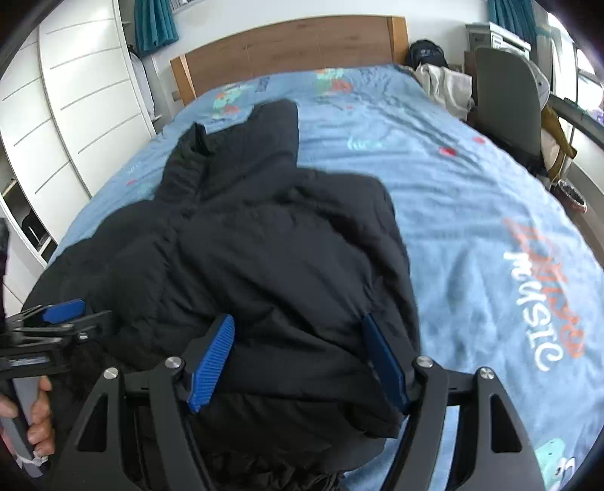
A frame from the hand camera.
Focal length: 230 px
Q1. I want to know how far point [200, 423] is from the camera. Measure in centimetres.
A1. 9.1

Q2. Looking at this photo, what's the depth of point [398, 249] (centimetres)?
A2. 15.6

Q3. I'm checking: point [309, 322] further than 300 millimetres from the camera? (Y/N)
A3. N

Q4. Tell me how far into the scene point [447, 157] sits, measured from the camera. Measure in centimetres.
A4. 34.9

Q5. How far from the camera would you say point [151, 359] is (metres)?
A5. 0.106

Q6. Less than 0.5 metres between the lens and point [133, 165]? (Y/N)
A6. N

